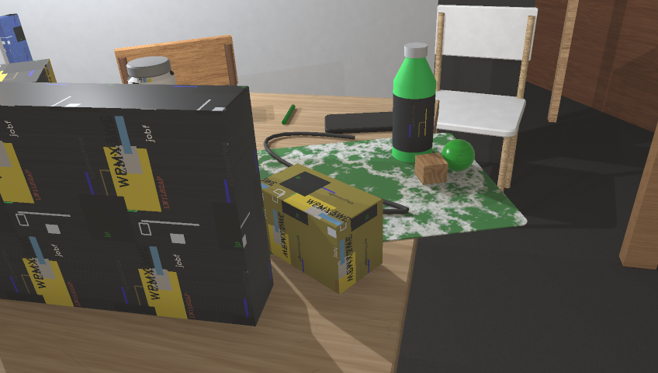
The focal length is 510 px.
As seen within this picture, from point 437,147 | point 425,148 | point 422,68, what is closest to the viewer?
point 422,68

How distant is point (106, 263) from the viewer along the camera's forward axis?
0.439m

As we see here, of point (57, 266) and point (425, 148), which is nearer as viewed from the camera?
point (57, 266)

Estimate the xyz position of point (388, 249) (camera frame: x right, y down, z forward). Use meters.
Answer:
(0.063, 0.067, 0.534)

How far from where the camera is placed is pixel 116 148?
37.7 cm

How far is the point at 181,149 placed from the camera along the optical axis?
36.7cm

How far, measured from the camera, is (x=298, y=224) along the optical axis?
478 mm

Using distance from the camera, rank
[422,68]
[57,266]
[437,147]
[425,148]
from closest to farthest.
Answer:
[57,266] → [422,68] → [425,148] → [437,147]

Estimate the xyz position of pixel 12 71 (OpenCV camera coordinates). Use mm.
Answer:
(-356, -129, 568)

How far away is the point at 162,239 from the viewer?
413 mm

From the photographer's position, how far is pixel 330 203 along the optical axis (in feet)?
1.549

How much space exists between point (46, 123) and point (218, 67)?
1.628 meters

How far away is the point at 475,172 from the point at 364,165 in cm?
14.9

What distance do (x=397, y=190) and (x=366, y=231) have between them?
0.179 meters

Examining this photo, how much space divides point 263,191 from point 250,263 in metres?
0.100

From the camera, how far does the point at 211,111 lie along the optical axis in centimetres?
34.7

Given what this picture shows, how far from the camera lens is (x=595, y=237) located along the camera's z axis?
83.21 inches

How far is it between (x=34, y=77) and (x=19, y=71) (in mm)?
39

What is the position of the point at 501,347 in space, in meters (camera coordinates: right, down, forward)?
(0.553, 0.516, 1.620)

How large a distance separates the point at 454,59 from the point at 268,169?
6.704 ft

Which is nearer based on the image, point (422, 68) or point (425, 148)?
point (422, 68)

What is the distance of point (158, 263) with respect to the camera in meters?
0.426
